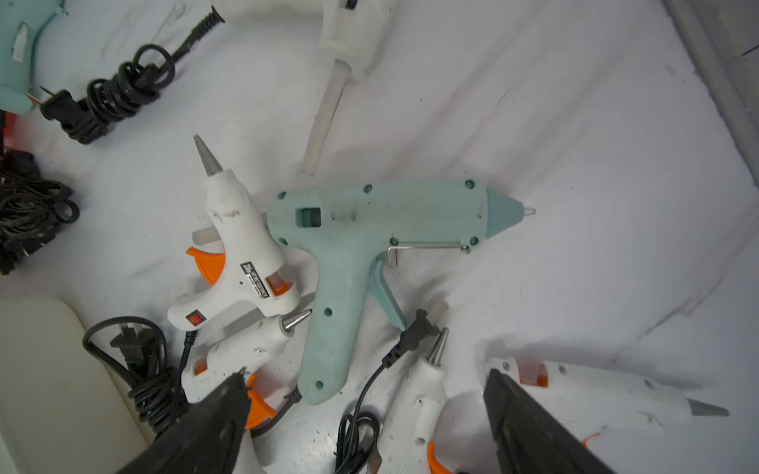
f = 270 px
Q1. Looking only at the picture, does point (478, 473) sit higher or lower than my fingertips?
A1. In the picture, point (478, 473) appears lower than the fingertips.

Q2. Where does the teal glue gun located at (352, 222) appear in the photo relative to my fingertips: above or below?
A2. In the photo, the teal glue gun located at (352, 222) is above the fingertips.

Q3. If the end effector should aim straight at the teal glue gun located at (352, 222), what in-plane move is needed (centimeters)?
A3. You'd go 1.3cm left and 2.0cm up.

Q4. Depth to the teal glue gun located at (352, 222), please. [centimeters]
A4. It's roughly 16.9cm from the lens.

